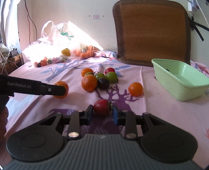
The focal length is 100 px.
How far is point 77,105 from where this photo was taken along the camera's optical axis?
18.5cm

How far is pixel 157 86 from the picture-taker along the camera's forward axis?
228 mm

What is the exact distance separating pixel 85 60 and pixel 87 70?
166 mm

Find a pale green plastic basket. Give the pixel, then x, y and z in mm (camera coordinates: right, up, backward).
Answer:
(183,91), at (168, -16, -151)

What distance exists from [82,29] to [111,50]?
0.672ft

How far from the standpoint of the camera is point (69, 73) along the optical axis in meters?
0.305

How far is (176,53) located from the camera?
35.1cm

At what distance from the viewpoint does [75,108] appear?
0.177m

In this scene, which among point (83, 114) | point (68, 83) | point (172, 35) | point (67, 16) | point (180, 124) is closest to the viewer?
point (83, 114)

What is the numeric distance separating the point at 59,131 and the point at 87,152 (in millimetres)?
38

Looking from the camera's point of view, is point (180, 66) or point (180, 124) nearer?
point (180, 124)

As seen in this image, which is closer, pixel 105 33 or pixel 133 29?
pixel 133 29

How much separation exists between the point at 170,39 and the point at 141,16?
0.555 feet

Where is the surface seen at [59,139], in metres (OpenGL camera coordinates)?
(-0.027, -0.034, -0.049)

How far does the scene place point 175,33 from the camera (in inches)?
12.08

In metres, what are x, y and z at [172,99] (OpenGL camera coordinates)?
(0.163, -0.035, -0.181)

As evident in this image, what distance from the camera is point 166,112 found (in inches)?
6.02

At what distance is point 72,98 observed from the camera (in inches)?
7.94
